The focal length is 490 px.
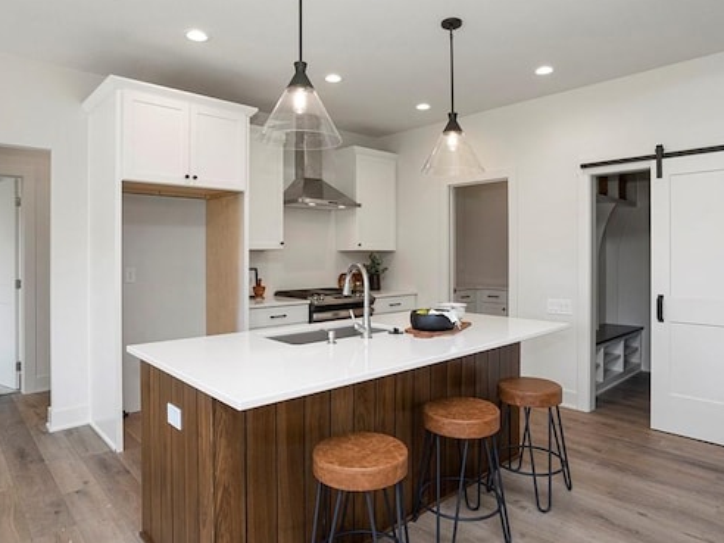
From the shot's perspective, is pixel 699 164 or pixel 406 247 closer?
pixel 699 164

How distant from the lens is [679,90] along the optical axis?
11.3ft

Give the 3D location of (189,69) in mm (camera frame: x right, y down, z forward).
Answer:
(-1297, -1516, 3634)

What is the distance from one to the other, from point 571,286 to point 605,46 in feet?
6.13

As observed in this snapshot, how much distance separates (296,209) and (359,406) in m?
3.24

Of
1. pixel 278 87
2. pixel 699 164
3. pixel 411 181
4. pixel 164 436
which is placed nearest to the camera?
pixel 164 436

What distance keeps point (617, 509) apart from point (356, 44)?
313 cm

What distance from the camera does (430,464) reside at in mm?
2615

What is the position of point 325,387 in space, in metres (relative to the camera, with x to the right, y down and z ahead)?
(-0.12, 0.40, 1.68)

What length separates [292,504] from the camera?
1.99m

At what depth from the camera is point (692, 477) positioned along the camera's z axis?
2.90 m

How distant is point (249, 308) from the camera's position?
13.1ft

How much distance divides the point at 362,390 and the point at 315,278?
3155 millimetres

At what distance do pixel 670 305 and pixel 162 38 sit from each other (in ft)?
13.1

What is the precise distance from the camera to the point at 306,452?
203 centimetres

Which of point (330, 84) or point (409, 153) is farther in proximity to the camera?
point (409, 153)

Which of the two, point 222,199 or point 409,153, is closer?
point 222,199

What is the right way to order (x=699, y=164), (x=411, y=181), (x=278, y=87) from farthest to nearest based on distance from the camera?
(x=411, y=181) > (x=278, y=87) > (x=699, y=164)

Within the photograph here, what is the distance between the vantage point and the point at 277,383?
167 centimetres

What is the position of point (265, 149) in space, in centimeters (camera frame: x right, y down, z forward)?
(-88, -112, 444)

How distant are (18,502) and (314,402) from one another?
1831mm

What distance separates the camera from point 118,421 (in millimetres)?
3310

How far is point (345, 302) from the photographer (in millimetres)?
4669
